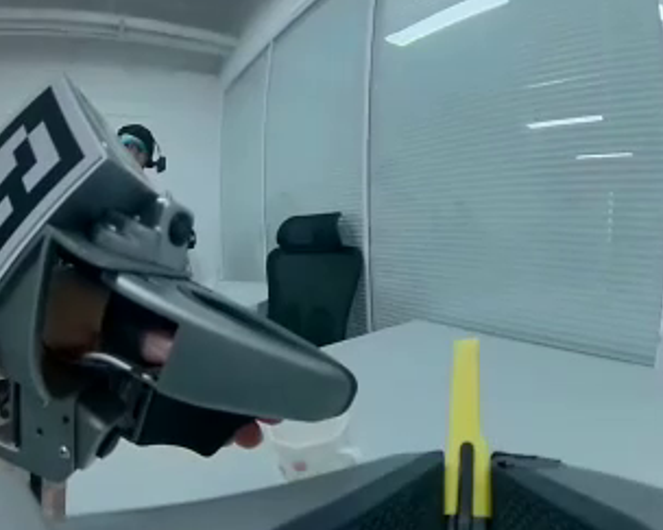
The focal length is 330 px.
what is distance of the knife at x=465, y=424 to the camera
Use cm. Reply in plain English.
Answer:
It's about 11.1 centimetres away.
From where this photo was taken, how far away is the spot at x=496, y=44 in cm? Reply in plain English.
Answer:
83.9 centimetres, roughly.
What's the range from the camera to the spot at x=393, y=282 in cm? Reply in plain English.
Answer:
About 129.9 centimetres.
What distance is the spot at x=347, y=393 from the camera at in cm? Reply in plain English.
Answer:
About 14.1 centimetres from the camera.
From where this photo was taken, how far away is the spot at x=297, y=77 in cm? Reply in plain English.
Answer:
193.4 centimetres from the camera.
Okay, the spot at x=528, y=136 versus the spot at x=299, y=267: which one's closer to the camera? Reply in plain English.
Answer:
The spot at x=528, y=136 is nearer the lens.
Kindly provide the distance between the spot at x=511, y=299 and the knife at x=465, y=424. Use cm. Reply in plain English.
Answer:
About 87.8 centimetres, straight-line.
